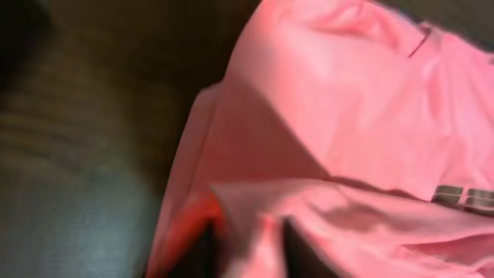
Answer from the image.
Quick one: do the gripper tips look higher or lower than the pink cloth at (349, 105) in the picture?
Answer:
lower
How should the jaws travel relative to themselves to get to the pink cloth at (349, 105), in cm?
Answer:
right by 8.5 cm, then up by 0.5 cm, then forward by 13.2 cm
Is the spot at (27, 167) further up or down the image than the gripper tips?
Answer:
up
